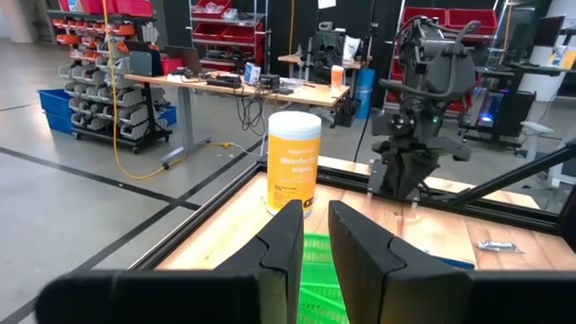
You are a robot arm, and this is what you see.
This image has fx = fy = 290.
1. Estimate the camera's range to point column 184, row 121. Measure in feet.
In this image, the depth of point column 184, row 121 is roughly 9.5 feet.
2. Which has the lower depth value, point column 353, row 243 or point column 145, row 181?
Between point column 353, row 243 and point column 145, row 181, the one closer to the camera is point column 353, row 243.
3. Could you figure out which of point column 274, row 181 and point column 480, row 302 is farther away?
Between point column 274, row 181 and point column 480, row 302, the one lying at greater depth is point column 274, row 181.
4. From point column 184, row 121, how far is point column 480, row 302 (feet)?
The real-world distance between point column 184, row 121 and point column 480, row 302 is approximately 10.1 feet.
